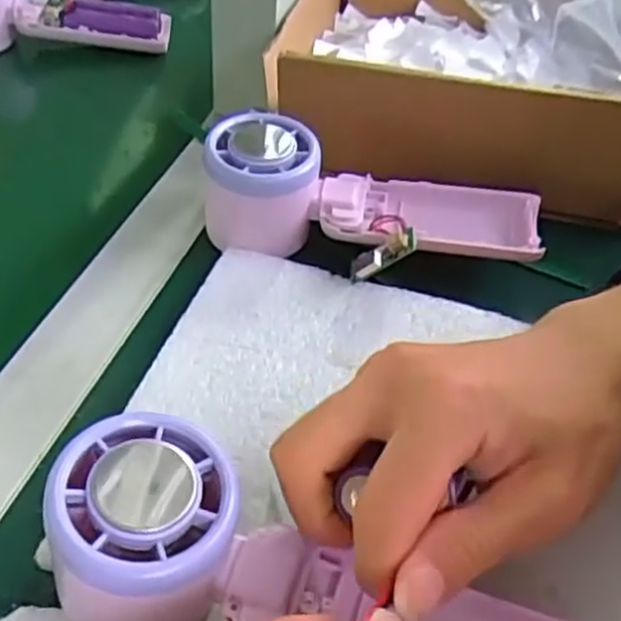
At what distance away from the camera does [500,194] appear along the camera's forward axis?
383mm

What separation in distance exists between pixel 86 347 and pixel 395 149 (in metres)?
0.198

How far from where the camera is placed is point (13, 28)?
1.696 feet

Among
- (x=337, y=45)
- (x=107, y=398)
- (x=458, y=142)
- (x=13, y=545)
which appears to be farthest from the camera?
(x=337, y=45)

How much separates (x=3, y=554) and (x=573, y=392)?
0.670 ft

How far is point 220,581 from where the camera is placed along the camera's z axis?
223 mm

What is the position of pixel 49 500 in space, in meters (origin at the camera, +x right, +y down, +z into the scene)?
(-0.076, 0.055, 0.211)

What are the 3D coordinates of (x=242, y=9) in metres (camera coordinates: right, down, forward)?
(-0.040, -0.175, 0.433)

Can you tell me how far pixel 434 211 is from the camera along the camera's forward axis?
1.277 feet

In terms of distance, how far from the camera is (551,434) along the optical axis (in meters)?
0.218

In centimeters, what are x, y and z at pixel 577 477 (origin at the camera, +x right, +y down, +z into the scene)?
(7.6, 4.8, 21.8)

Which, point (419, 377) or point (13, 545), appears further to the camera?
point (13, 545)

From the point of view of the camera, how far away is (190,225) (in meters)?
0.395

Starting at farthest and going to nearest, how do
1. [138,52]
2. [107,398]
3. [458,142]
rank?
[138,52] → [458,142] → [107,398]

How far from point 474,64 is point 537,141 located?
0.347ft

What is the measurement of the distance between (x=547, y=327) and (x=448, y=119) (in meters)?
0.158

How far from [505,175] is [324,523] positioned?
0.249 m

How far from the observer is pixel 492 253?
0.362 m

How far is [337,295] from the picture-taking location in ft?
1.156

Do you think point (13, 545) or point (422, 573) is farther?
point (13, 545)

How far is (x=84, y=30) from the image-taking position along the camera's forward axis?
506mm

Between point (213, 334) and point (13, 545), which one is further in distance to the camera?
point (213, 334)

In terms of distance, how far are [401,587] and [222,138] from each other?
239mm
